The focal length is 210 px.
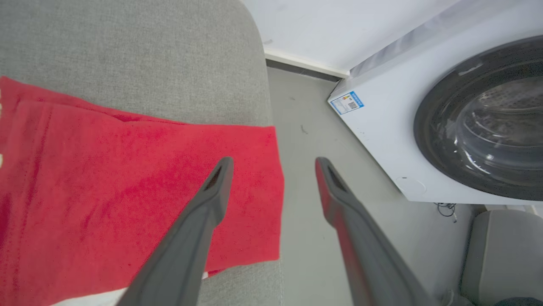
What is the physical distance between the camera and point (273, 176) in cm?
22.7

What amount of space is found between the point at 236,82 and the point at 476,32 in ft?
1.675

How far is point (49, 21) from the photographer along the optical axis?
0.160 metres

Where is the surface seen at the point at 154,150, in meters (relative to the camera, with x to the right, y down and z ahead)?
(-0.095, 0.000, 0.169)

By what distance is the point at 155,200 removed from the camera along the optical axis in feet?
0.548

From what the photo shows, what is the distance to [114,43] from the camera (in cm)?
18.3

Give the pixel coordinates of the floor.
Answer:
[305, 178]

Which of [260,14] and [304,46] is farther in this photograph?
[304,46]

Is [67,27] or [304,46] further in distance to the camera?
[304,46]

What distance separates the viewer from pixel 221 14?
259mm

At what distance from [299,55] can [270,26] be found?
161 mm

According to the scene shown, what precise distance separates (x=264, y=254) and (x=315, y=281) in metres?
0.499

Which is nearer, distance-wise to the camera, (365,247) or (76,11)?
(365,247)

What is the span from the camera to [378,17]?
20.14 inches

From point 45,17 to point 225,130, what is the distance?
0.177 m

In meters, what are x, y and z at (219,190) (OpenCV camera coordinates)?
(-0.020, 0.016, 0.085)

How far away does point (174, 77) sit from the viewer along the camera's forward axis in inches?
8.10

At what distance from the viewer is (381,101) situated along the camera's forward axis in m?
0.648
